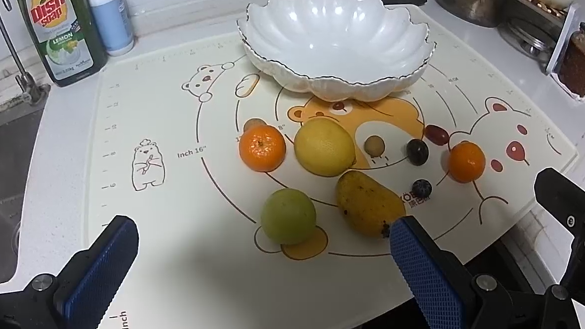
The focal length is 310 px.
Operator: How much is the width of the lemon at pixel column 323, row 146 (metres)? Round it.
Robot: 0.06 meters
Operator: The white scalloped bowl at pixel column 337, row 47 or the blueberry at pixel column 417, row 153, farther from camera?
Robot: The white scalloped bowl
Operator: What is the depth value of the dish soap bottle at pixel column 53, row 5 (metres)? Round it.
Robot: 0.36 meters
